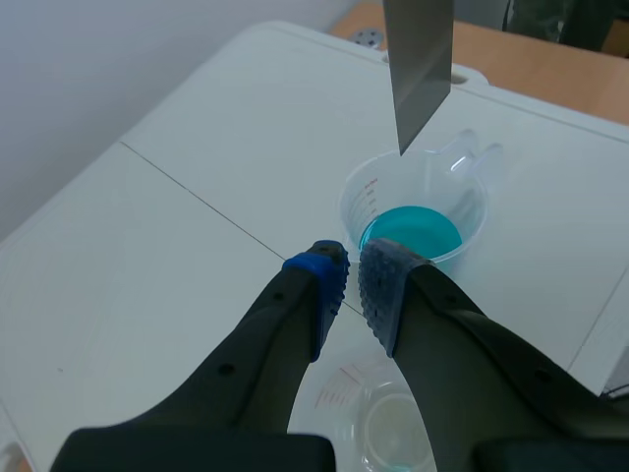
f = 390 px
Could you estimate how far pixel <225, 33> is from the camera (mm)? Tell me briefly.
From where the picture was taken, pixel <225, 33> is about 666 millimetres away.
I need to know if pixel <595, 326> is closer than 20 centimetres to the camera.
Nope.
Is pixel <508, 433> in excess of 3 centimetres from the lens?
Yep.
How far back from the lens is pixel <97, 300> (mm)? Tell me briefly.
Pixel <97, 300> lies at roughly 375 millimetres from the camera.
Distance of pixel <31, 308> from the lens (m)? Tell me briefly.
The distance between the lens and pixel <31, 308> is 0.388 metres.
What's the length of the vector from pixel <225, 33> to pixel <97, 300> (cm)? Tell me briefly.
Going straight from pixel <225, 33> to pixel <97, 300> covers 51.4 centimetres.
